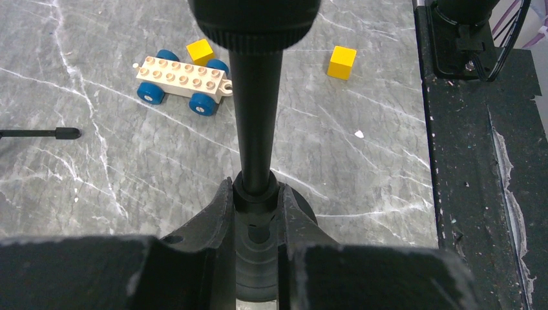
Input: Counting pixel columns from the left edge, does the black joint @ (256, 206) sit in a higher-numbered column than the toy car @ (168, 77)?
Output: yes
Input: If the toy car @ (168, 77) and the black joint @ (256, 206) traded places in a tray, with the toy car @ (168, 77) moving to where the black joint @ (256, 206) is, which way in the image would the toy car @ (168, 77) move, right or left?
Output: right
Input: Does `assert z(the black joint @ (256, 206)) <= z(the toy car @ (168, 77))` pass, with z the distance along the camera's optical axis?
Output: yes
Input: Moving your eyes upward from the bottom of the picture, which do you hit first: the toy car @ (168, 77) or the black joint @ (256, 206)?
Output: the black joint
